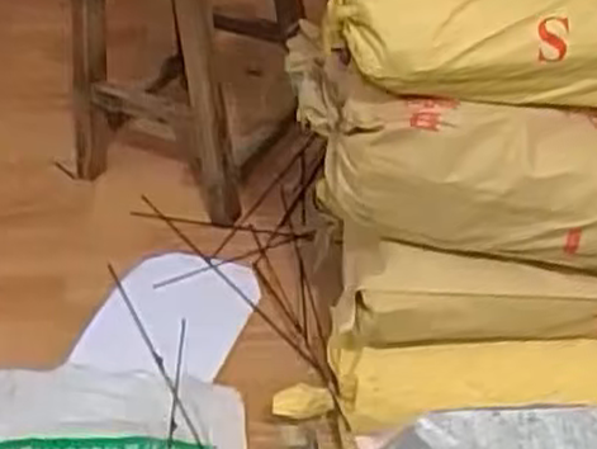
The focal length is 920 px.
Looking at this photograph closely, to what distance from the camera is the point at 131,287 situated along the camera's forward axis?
1.562 metres

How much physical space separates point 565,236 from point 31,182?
1.169 m

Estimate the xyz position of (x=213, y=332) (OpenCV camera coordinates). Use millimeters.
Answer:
(-130, 167, 1490)

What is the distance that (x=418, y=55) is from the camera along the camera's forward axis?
0.940 metres

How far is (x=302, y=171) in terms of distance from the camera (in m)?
1.823

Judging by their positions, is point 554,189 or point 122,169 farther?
point 122,169

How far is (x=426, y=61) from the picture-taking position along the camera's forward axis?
94.3 centimetres

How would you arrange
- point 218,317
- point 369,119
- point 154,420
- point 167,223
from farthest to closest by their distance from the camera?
point 167,223
point 218,317
point 154,420
point 369,119

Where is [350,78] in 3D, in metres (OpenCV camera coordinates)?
(0.063, -0.179, 1.116)

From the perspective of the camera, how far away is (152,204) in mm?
1773

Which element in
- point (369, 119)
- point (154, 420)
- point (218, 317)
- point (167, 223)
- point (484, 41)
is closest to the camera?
point (484, 41)

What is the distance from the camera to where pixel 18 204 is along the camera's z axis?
1.824m

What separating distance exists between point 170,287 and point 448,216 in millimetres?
656

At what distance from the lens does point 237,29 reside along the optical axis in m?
1.952

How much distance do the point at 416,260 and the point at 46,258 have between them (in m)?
0.838

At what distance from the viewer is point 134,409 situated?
1.383m

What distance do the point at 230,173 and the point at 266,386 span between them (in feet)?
1.539

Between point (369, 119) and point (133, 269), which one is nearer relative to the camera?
point (369, 119)

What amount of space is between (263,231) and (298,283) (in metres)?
0.154

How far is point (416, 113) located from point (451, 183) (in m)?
0.087

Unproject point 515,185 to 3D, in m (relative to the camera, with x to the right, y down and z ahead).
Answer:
(0.241, -0.042, 1.006)

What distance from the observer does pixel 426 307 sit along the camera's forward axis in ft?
3.649

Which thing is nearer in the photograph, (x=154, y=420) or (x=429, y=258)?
(x=429, y=258)
